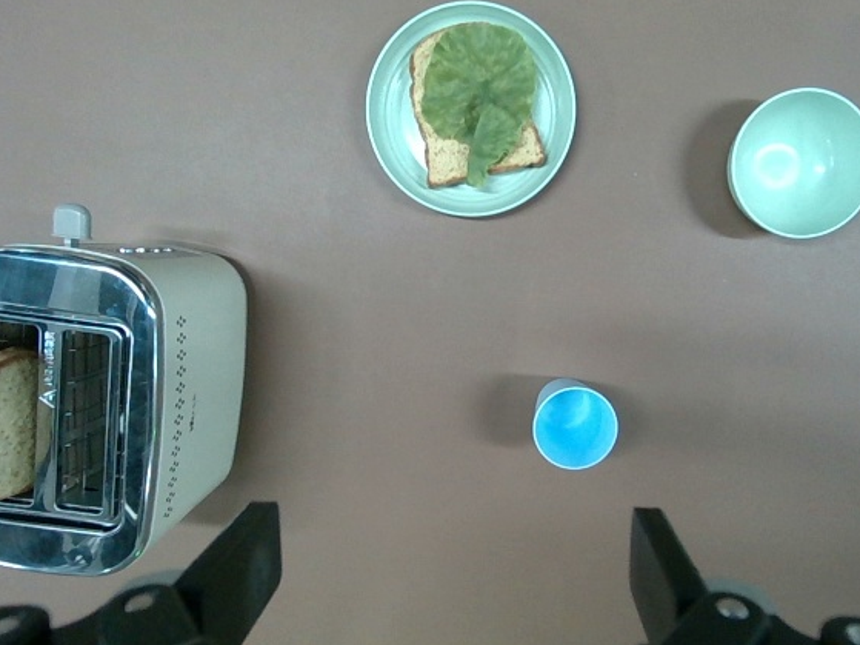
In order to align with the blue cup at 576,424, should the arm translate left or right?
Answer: Right
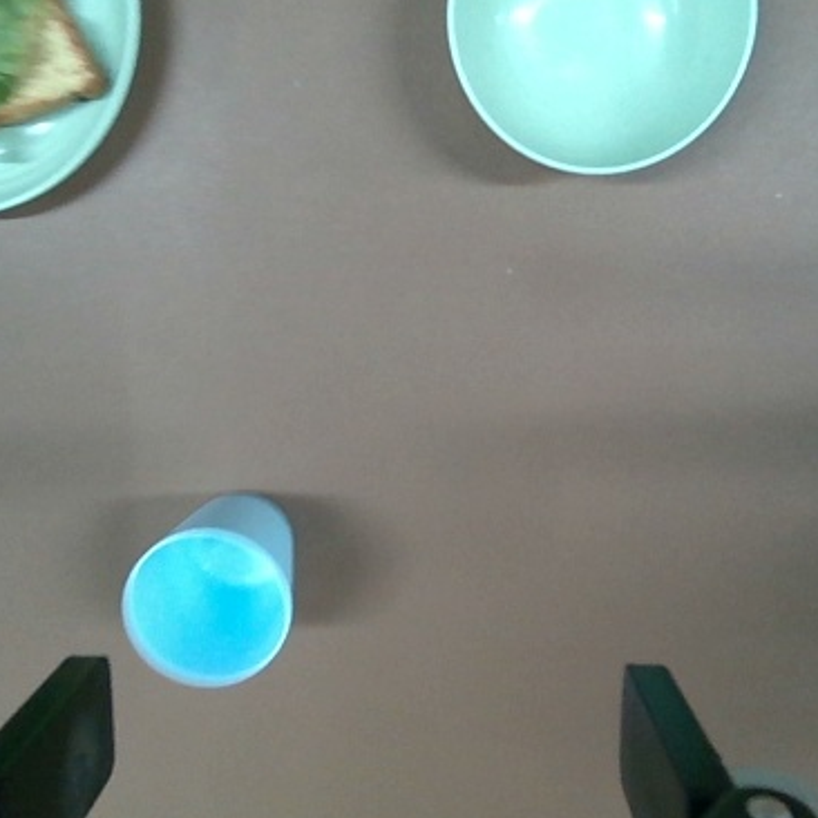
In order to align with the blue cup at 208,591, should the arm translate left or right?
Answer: Left
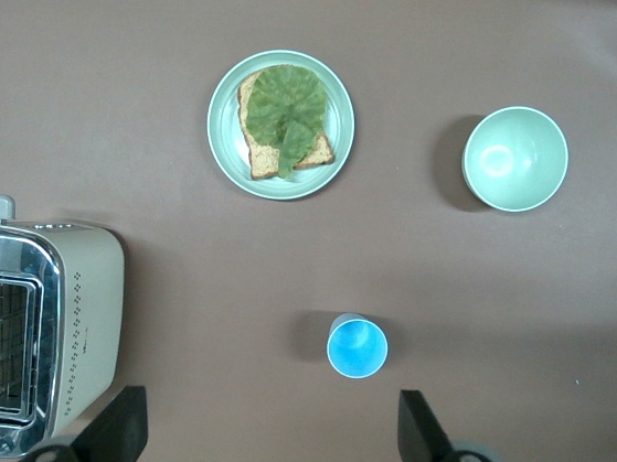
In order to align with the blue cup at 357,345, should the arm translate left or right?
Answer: Right
